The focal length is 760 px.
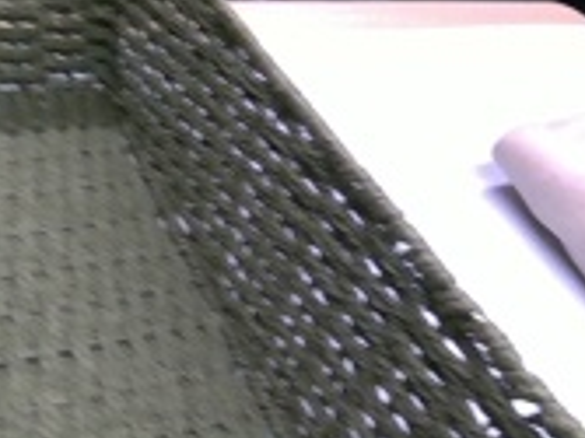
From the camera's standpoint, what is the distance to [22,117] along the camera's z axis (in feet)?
1.33

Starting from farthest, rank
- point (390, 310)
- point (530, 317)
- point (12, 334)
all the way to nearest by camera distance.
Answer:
point (530, 317) > point (12, 334) > point (390, 310)

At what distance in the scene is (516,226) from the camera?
17.47 inches

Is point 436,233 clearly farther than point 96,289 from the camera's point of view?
Yes

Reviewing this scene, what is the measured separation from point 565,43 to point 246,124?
479 mm

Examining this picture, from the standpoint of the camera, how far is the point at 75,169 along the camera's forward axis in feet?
1.26

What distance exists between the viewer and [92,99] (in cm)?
43.2

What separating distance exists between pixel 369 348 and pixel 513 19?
608mm

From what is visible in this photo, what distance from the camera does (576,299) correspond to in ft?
1.32

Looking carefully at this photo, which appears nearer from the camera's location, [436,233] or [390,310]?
[390,310]

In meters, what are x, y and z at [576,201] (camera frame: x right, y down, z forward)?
(0.151, -0.009, 0.410)

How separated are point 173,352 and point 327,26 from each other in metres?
0.41

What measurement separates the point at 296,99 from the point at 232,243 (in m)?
0.07

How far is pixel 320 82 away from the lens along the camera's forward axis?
518 millimetres

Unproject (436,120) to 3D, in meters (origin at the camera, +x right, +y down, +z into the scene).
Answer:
(0.096, -0.065, 0.516)

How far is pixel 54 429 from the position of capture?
0.27m

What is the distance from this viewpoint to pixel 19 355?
0.947 ft

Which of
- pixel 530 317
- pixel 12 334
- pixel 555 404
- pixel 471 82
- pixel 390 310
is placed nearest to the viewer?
pixel 555 404

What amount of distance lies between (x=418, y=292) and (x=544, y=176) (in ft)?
0.80

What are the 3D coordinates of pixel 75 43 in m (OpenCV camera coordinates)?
(-0.118, -0.095, 0.418)

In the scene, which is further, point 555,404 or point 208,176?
point 208,176

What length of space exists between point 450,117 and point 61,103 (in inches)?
10.04

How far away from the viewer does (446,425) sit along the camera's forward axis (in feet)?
0.67
